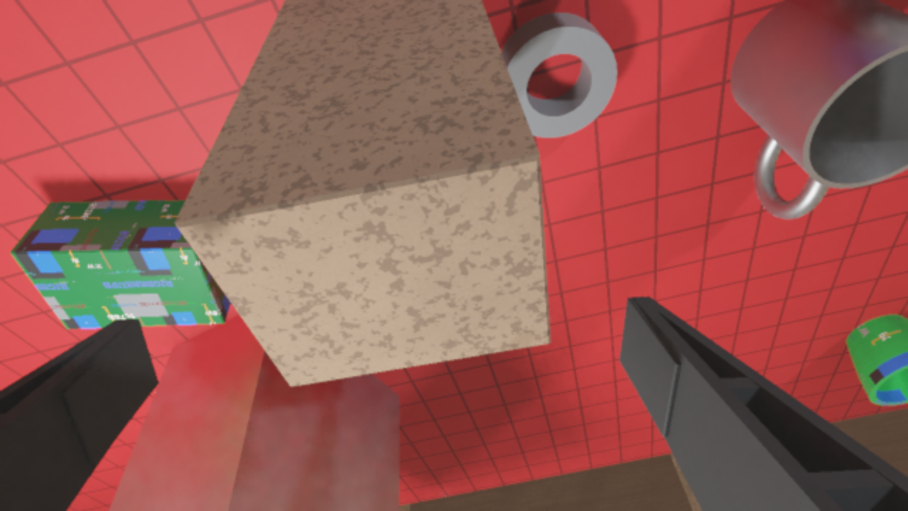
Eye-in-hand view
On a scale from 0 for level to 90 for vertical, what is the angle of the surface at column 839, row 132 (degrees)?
89 deg
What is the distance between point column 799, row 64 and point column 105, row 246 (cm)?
34.5cm
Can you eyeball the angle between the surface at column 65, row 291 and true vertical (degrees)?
90 deg
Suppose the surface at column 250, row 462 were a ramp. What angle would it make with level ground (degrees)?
90 deg
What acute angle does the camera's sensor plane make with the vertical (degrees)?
47 deg
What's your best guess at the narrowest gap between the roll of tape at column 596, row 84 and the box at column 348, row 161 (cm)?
1.0cm
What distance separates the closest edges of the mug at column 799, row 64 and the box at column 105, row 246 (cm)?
29.4cm
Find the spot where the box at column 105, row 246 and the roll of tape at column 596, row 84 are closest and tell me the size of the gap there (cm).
17.4cm
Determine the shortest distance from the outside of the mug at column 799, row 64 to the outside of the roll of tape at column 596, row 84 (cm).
6.9cm
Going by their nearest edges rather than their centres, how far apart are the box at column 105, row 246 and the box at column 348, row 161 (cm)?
10.1cm
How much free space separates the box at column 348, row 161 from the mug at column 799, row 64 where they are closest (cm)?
13.4cm
